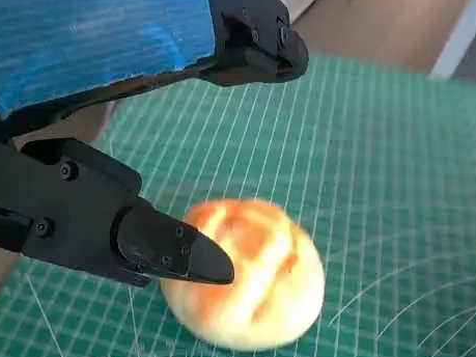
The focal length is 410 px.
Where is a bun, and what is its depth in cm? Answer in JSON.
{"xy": [249, 274], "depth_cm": 17.3}
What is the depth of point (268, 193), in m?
0.253
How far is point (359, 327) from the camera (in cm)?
20.4
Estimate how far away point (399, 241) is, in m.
0.236
